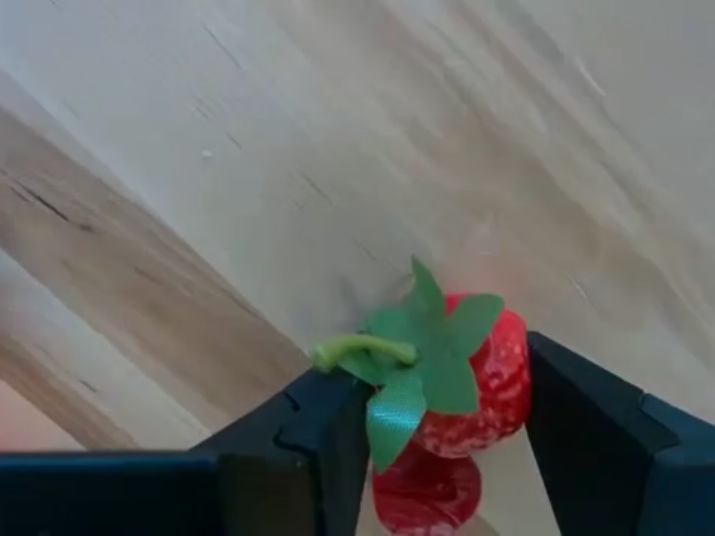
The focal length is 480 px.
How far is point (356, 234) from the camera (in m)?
0.106
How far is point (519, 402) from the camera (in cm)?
9.0
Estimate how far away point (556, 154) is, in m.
0.092
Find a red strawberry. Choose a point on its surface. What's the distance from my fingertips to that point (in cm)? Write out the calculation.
Where the fingertips would meet: pixel (456, 357), depth ≈ 11.0 cm
Red strawberry: pixel (453, 436), depth ≈ 8.8 cm
Forward = object depth − fingertip depth = 8.8 − 11.0 = -2.2 cm
Right of the fingertips ≈ -0.3 cm
Down from the fingertips ≈ 1.1 cm
Straight-line distance = √(forward² + right² + down²) = √((-2.2)² + (-0.3)² + 1.1²) = 2.5 cm
